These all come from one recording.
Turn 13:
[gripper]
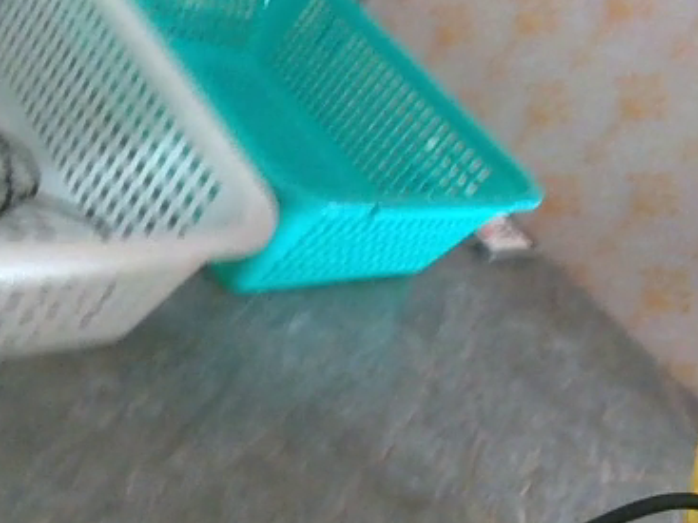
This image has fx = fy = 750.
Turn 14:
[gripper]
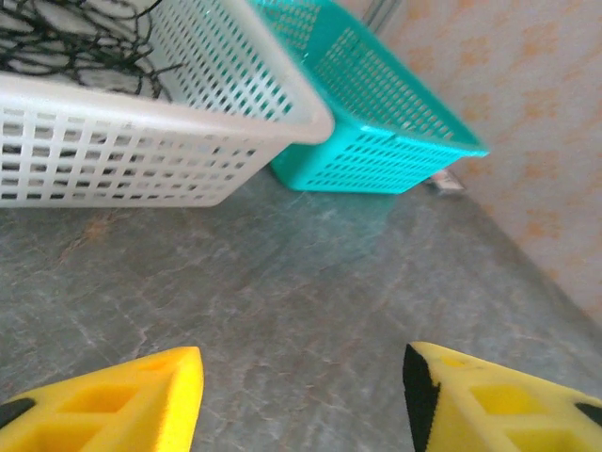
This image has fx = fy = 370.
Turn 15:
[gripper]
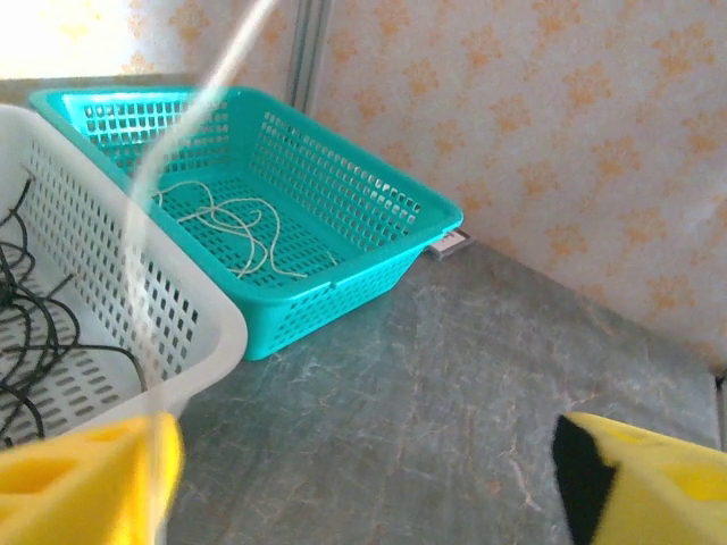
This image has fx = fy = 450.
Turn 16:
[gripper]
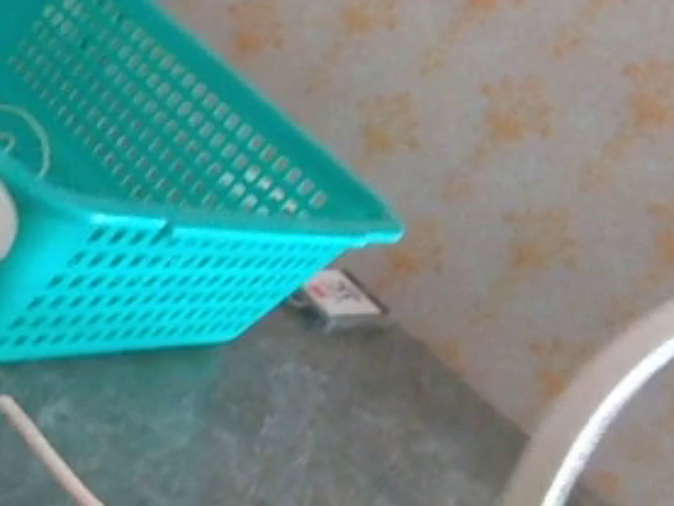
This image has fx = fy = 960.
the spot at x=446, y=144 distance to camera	28.9 inches
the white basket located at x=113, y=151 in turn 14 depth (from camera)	7.0 inches
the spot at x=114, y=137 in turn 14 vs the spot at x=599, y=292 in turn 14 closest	The spot at x=114, y=137 in turn 14
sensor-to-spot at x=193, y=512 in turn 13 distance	13.2 inches
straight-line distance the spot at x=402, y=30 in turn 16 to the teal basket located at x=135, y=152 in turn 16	10.3 inches
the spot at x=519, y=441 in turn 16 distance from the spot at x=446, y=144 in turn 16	8.8 inches
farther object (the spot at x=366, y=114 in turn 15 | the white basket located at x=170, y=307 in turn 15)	The spot at x=366, y=114 in turn 15
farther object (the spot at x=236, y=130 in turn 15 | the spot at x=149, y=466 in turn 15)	The spot at x=236, y=130 in turn 15
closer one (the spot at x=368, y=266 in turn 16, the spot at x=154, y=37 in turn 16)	The spot at x=154, y=37 in turn 16
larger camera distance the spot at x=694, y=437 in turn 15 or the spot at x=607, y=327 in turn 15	The spot at x=607, y=327 in turn 15
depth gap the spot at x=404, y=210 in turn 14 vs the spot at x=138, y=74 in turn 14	4.7 inches
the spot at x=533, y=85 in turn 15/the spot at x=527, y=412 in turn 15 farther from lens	The spot at x=533, y=85 in turn 15
